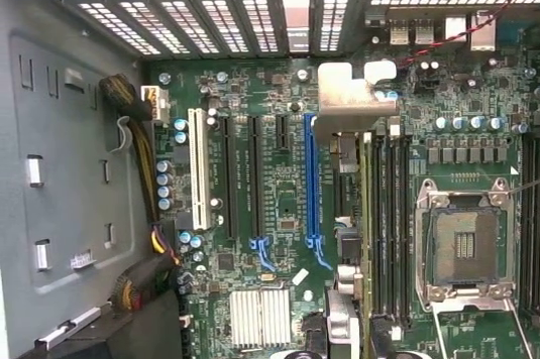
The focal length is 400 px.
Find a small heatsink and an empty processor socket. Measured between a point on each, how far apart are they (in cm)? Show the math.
Small heatsink: pixel (260, 316), depth ~ 29.6 cm
Empty processor socket: pixel (464, 246), depth ~ 30.3 cm
Difference across the image ~ 16.3 cm
Depth difference = 30.3 - 29.6 = 0.7 cm
Total distance = sqrt(difference across the image**2 + depth difference**2) = sqrt(16.3**2 + 0.7**2) = 16.3 cm
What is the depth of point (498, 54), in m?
0.29
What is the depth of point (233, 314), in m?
0.29
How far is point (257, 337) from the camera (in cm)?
29.6
